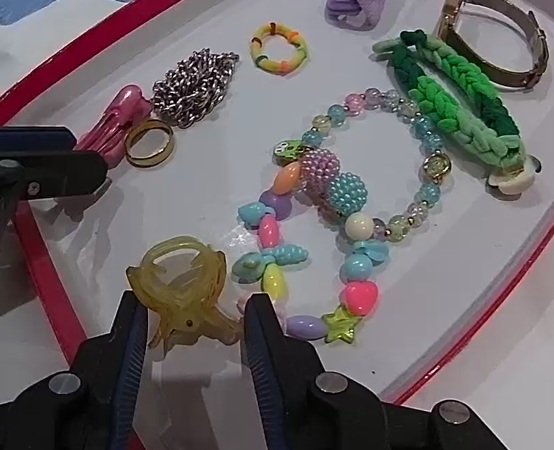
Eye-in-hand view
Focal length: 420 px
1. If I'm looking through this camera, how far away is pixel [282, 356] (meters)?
0.092 meters.
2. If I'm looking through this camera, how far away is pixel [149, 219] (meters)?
0.163 meters.
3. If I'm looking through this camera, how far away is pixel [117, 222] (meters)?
0.164 meters.
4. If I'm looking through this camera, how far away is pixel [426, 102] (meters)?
0.161 meters.
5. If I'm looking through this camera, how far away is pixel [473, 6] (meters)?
0.192 meters.
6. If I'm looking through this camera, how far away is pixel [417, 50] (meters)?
0.180 meters.
